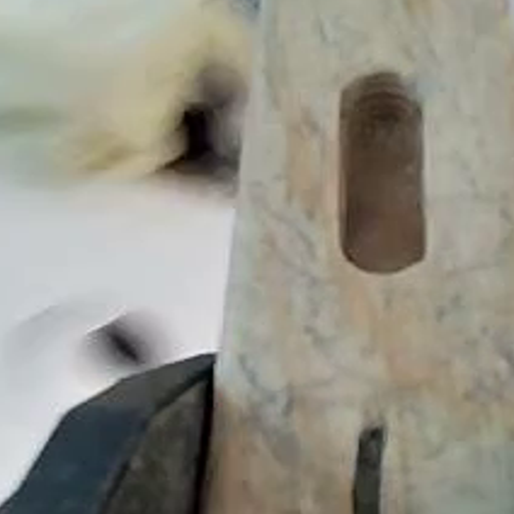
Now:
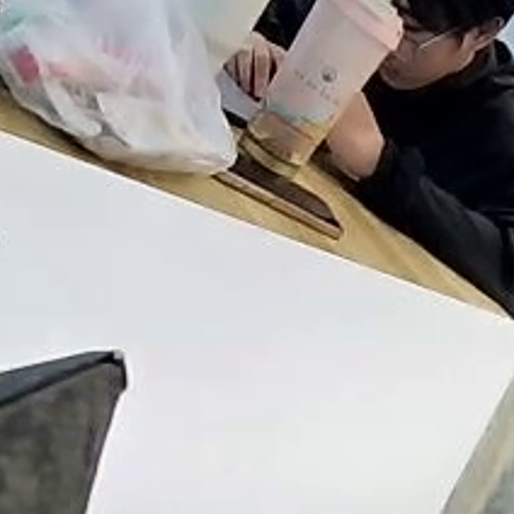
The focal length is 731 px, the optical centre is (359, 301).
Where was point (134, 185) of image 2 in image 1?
hidden
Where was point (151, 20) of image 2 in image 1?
hidden
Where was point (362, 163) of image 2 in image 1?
out of view
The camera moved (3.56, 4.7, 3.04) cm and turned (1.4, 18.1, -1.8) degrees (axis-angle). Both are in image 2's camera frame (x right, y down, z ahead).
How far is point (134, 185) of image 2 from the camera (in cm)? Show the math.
Match in image 1: hidden, so can't triangulate
Estimated depth: about 44.6 cm
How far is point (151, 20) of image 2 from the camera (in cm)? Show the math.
Match in image 1: hidden, so can't triangulate
Estimated depth: about 48.3 cm
